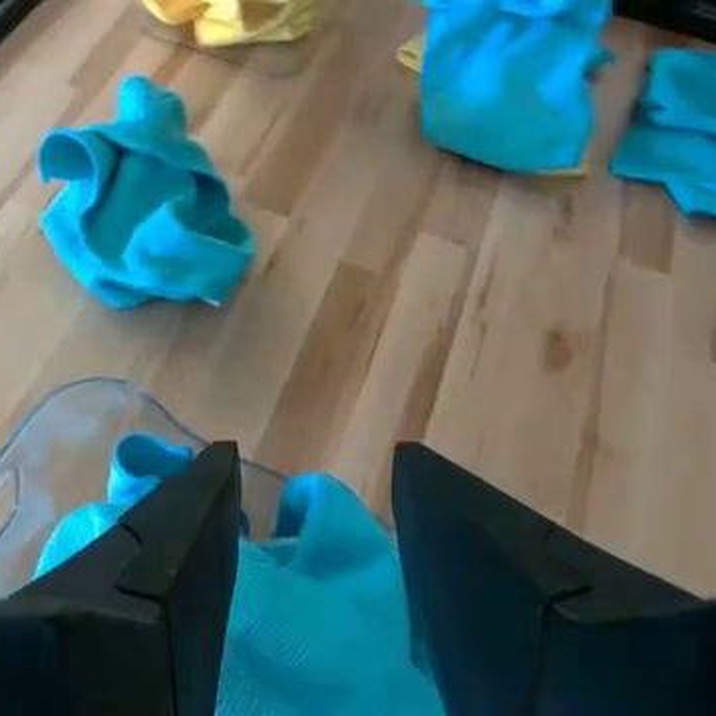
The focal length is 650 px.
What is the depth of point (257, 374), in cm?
39.0
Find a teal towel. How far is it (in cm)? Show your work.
Pixel: (144, 229)
Edge pixels: (92, 128), (184, 300)
Apparent span = sqrt((184 - 92)^2 + (300 - 128)^2) = 195 px
Actual span: about 11.3 cm
Distance from the camera = focal length * actual span / apparent span = 650 * 11.3 / 195 = 37.7 cm
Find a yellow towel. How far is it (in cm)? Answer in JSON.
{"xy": [412, 50], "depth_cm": 54.8}
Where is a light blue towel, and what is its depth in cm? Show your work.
Pixel: (514, 52)
Edge pixels: (420, 86), (589, 86)
Apparent span = 589 - 420 = 169 px
Actual span: about 12.4 cm
Distance from the camera = focal length * actual span / apparent span = 650 * 12.4 / 169 = 47.7 cm
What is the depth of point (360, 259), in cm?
44.0
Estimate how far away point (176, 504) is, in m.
0.080
